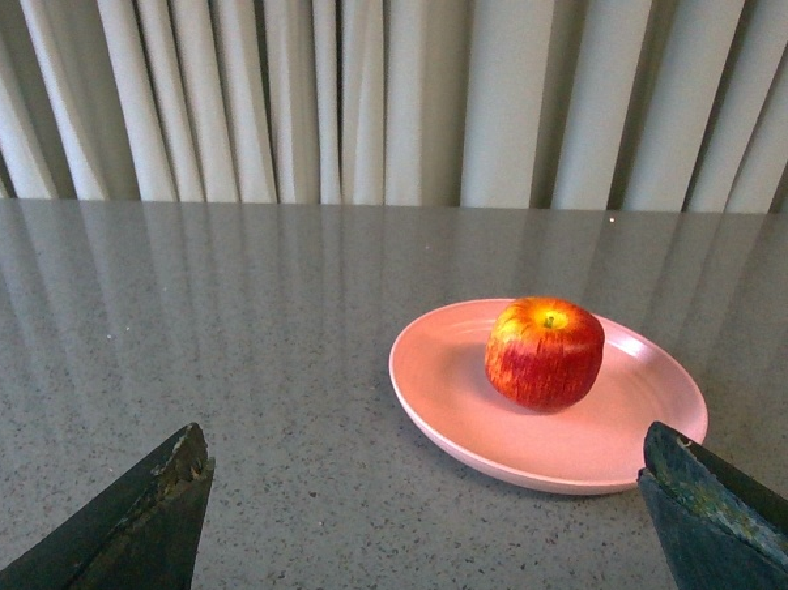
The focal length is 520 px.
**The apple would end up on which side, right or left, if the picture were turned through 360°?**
right

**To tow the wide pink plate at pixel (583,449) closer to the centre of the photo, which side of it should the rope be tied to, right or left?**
left

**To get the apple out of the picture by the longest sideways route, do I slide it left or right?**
left

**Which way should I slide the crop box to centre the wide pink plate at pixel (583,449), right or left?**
right

